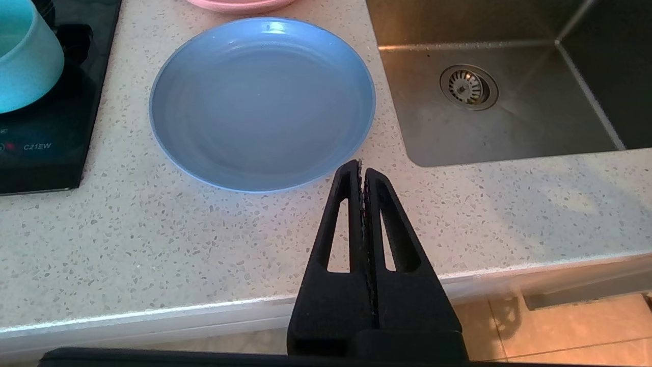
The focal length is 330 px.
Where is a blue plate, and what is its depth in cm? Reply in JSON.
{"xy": [262, 101], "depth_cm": 31.0}
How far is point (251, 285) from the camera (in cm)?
23.8
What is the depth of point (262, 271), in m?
0.243
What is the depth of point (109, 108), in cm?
29.2
